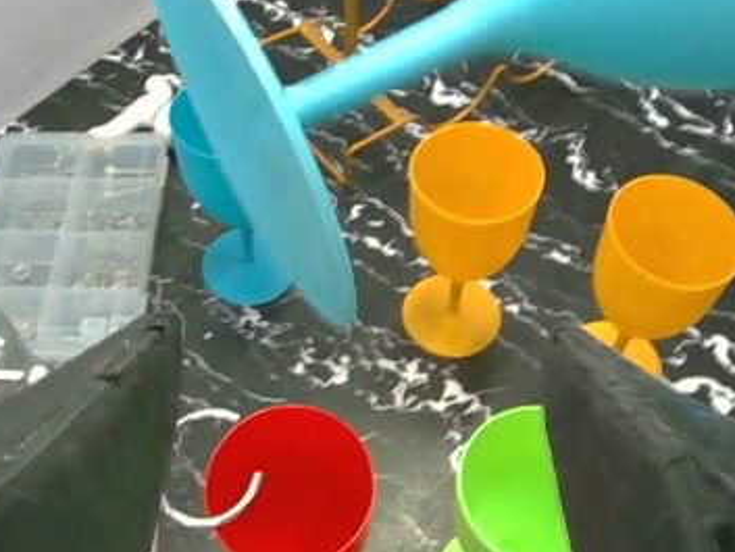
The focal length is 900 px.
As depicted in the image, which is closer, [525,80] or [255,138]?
[255,138]

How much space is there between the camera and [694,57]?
0.17 m

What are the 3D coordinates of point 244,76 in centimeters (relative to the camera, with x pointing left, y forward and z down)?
(1.9, 14.1, -3.2)

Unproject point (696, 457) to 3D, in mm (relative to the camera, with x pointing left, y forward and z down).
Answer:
(-32, 89, 18)

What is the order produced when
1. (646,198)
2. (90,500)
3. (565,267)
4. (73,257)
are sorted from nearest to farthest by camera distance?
(90,500), (646,198), (73,257), (565,267)

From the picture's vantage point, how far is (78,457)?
0.10 meters

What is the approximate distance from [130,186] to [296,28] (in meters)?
0.26

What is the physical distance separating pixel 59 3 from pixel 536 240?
18.21 inches

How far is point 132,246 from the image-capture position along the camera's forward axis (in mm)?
682

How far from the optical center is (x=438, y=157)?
0.58 meters

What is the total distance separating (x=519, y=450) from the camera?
486mm

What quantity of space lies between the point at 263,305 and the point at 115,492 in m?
0.58

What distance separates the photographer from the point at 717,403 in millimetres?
658

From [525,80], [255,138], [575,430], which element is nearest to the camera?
[575,430]

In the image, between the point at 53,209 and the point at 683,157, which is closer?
the point at 53,209

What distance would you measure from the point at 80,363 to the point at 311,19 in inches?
32.00

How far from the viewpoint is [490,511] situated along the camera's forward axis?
0.49 metres

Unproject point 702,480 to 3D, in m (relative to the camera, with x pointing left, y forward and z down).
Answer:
(-0.031, 0.084, 0.019)

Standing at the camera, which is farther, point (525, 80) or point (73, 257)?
point (525, 80)

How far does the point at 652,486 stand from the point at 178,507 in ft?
1.80

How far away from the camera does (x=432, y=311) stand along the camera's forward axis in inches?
27.17

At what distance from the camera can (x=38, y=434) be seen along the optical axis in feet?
0.31

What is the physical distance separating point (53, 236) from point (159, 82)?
7.98 inches
